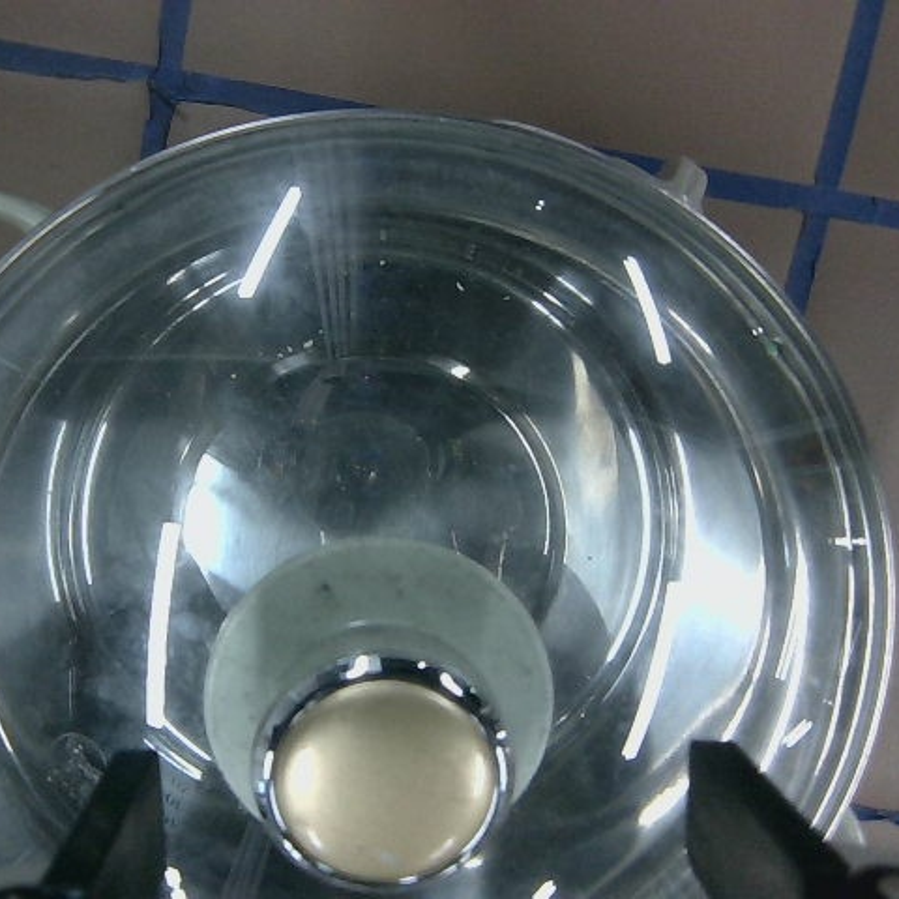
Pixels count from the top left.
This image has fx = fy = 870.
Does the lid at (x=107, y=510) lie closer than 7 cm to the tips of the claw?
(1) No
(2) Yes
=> (1) No
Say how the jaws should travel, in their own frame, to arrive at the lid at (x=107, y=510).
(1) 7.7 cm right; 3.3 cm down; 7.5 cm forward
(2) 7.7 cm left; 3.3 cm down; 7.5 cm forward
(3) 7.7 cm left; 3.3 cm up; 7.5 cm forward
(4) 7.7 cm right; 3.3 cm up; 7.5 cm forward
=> (3) 7.7 cm left; 3.3 cm up; 7.5 cm forward
